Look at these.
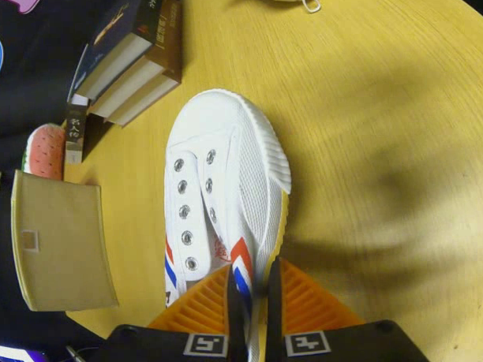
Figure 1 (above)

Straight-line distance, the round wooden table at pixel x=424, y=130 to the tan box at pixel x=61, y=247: 52 centimeters.
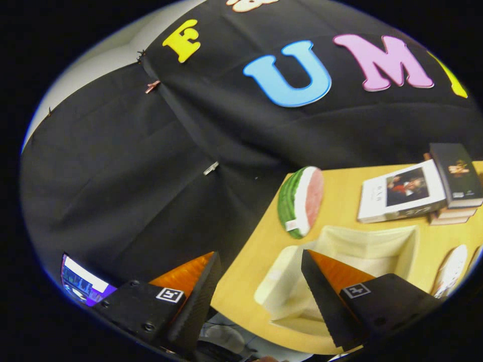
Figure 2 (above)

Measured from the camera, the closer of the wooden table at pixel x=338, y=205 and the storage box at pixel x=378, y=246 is the storage box.
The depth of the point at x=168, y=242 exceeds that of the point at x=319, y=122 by 16 centimeters.
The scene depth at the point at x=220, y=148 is 100 centimeters.
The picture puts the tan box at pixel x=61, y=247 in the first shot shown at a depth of 36 centimeters.
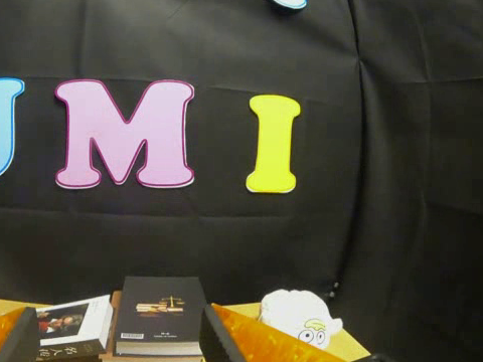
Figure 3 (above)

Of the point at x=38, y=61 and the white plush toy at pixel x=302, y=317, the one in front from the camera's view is the white plush toy at pixel x=302, y=317.
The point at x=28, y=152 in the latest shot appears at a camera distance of 73 centimeters.
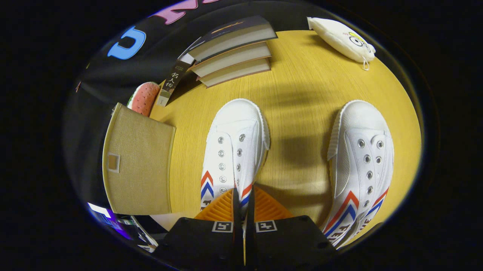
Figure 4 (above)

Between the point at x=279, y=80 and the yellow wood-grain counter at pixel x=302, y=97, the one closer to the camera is the yellow wood-grain counter at pixel x=302, y=97.
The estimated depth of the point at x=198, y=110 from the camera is 28 centimeters.
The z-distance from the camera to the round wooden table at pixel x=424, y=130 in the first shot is 14 centimeters.
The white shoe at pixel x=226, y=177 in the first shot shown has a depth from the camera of 13 centimeters.
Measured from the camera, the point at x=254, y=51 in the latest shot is 17 centimeters away.
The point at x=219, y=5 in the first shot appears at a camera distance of 33 centimeters.
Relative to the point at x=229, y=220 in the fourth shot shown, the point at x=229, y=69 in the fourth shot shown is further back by 14 centimeters.
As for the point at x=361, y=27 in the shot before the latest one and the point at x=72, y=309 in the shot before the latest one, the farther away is the point at x=361, y=27 in the shot before the latest one.
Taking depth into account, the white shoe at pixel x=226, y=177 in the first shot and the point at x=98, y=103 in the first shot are 32 centimeters apart.
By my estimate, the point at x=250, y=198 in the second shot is 114 centimeters from the camera.
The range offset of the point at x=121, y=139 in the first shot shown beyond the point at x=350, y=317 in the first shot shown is 33 centimeters.
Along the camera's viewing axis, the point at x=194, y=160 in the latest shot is 23 centimeters out.
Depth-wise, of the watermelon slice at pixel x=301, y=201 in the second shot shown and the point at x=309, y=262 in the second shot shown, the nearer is the point at x=309, y=262 in the second shot shown.
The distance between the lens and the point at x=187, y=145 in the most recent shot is 26 centimeters.
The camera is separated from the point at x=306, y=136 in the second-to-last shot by 106 centimeters.
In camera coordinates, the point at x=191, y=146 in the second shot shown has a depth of 99 centimeters.
